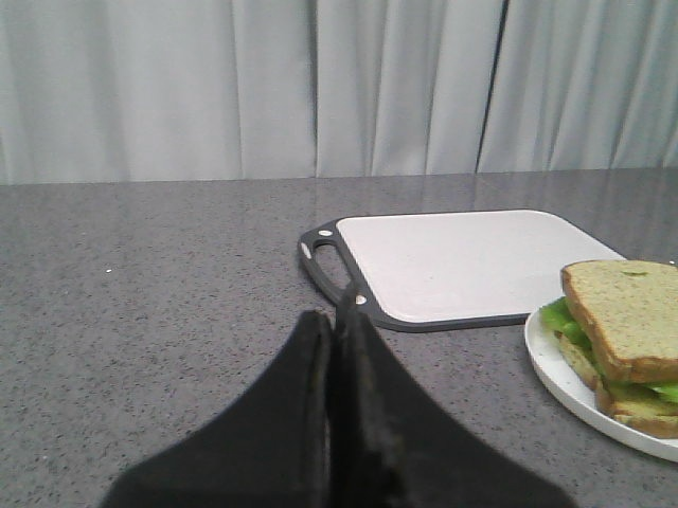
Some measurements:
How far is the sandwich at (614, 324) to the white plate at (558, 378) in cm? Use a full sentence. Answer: The white plate at (558, 378) lies at a distance from the sandwich at (614, 324) of about 6.1 cm.
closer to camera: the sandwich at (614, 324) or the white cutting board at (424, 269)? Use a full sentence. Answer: Between the sandwich at (614, 324) and the white cutting board at (424, 269), the one closer to the camera is the sandwich.
